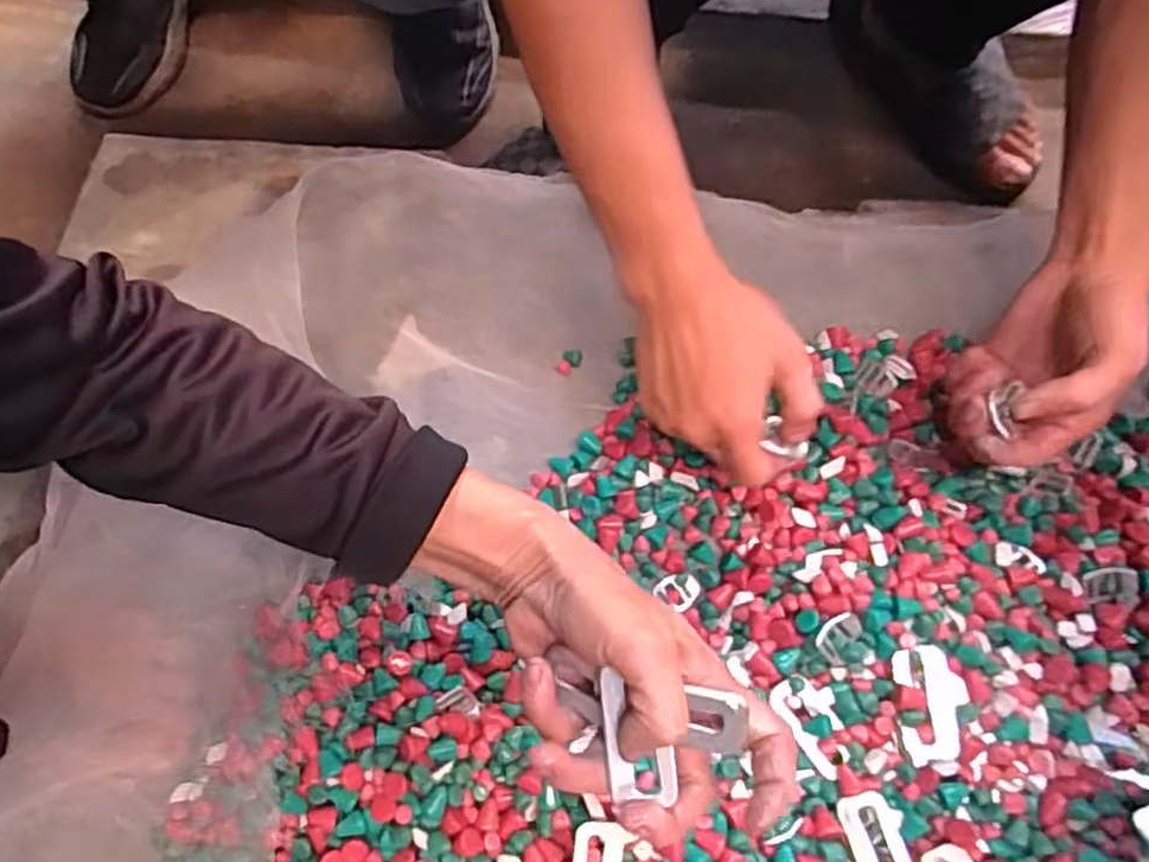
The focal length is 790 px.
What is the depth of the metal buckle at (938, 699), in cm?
43.2
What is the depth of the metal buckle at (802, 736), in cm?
45.0
